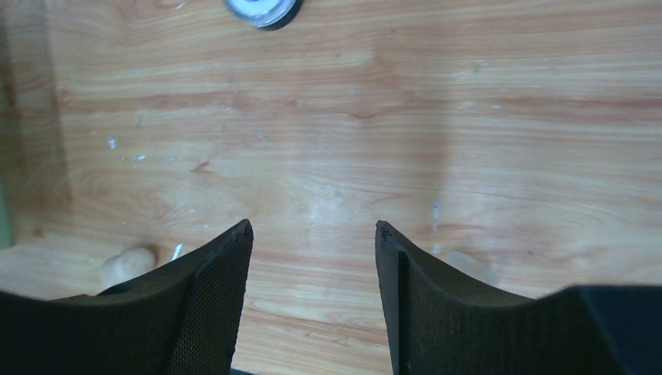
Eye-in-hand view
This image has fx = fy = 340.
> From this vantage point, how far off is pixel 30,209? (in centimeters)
40.8 cm.
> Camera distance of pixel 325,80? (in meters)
0.270 m.
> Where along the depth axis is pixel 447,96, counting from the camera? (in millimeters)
243 mm.
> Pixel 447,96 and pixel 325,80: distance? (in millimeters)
95 mm.
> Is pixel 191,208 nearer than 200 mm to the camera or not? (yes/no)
No.
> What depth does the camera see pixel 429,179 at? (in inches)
10.0 in.
